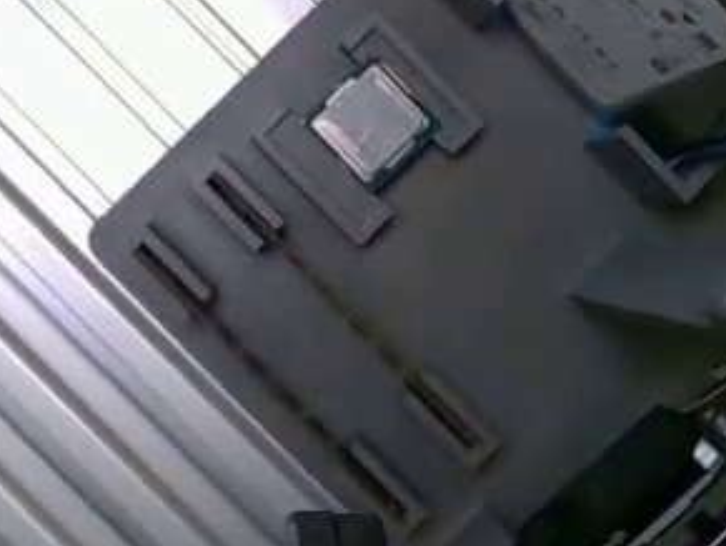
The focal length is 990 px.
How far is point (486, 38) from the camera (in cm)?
36.9
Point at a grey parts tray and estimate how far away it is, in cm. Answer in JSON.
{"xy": [366, 241], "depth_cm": 37.0}
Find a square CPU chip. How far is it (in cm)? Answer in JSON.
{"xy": [371, 121], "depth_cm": 35.8}
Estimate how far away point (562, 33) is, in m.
0.34
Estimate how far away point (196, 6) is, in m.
0.38
